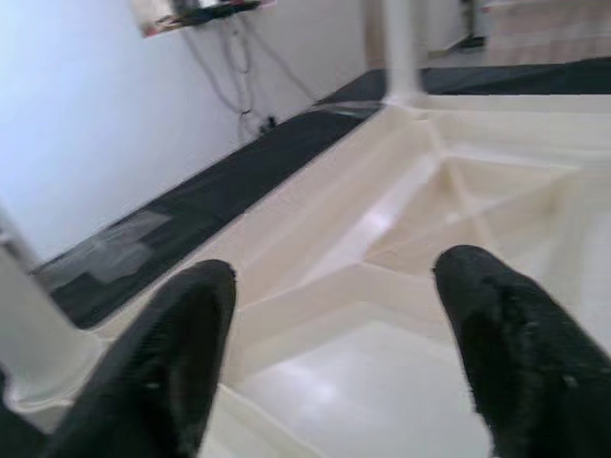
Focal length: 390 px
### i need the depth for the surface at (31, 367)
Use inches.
8.3 inches

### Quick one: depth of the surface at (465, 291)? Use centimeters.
8.5 centimeters

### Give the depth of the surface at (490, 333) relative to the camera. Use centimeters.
7.3 centimeters

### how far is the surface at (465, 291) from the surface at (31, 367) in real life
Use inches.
9.2 inches

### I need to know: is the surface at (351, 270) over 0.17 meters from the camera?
yes

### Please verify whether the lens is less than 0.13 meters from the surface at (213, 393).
yes

